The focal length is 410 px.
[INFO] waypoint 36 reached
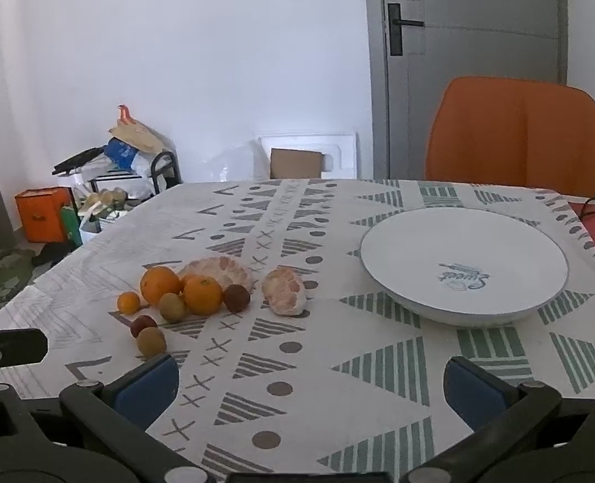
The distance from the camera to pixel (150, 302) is 39.3 cm.
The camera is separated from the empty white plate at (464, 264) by 41.2 cm.
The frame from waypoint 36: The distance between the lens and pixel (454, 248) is 43.3 cm.
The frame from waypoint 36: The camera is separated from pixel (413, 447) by 23.3 cm.
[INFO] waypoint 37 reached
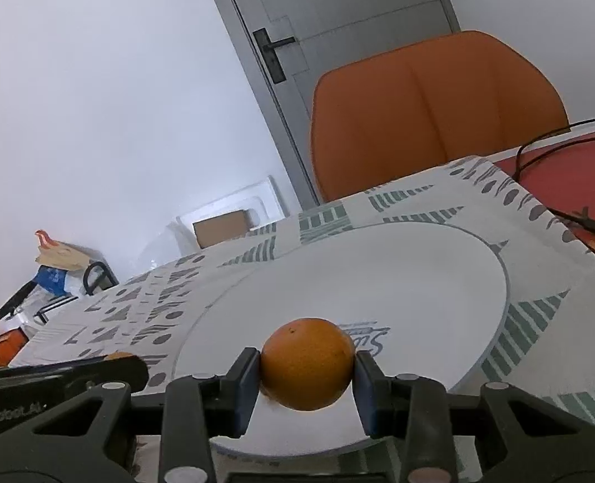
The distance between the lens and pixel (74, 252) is 180.4 cm.
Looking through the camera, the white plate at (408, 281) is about 27.4 cm away.
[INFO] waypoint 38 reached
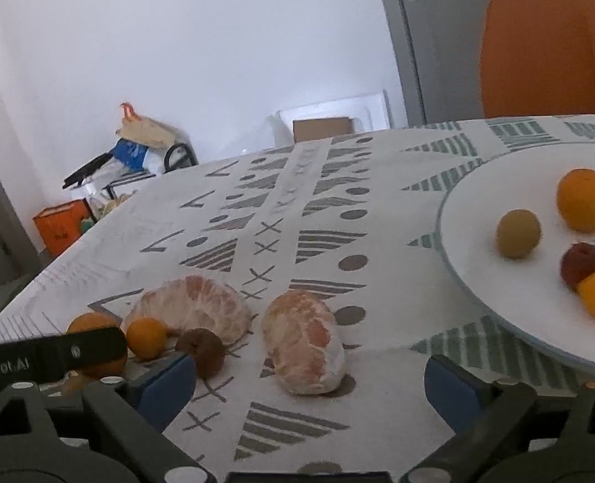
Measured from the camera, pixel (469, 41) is 136.1 cm away.
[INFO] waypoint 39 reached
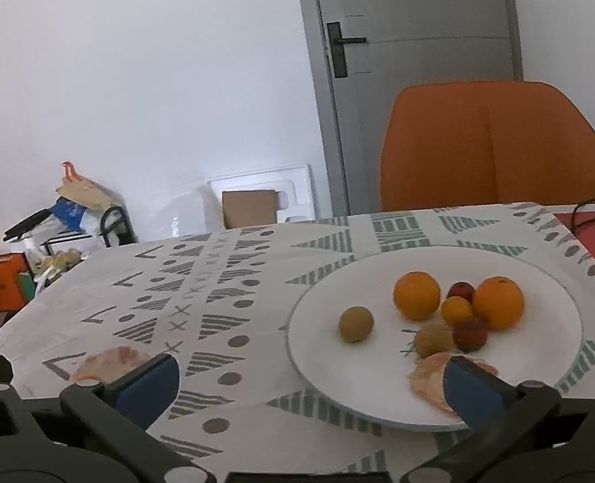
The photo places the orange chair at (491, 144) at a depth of 74.6 cm.
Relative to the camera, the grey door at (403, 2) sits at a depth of 143.9 cm.
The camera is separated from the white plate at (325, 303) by 32.1 cm.
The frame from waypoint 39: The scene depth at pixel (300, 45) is 157.3 cm.
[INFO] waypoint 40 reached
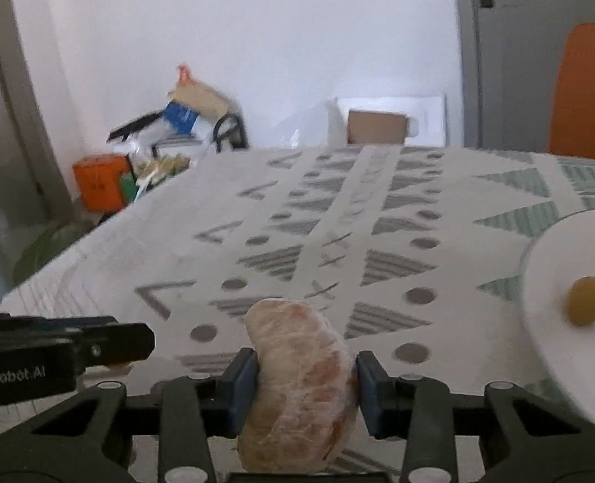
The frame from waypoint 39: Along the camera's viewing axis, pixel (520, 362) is 24.3 cm out.
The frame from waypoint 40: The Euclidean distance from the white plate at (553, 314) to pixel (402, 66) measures 155.0 cm.
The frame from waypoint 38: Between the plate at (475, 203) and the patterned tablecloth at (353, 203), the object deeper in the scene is the patterned tablecloth.
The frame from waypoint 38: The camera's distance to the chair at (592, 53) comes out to 53.8 cm.
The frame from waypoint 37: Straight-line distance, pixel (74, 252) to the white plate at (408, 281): 191.7 cm.
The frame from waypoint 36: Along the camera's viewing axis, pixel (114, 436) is 6.5 cm out.
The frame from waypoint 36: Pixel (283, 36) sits 170.8 cm from the camera.
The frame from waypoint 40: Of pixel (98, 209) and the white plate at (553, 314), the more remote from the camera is pixel (98, 209).
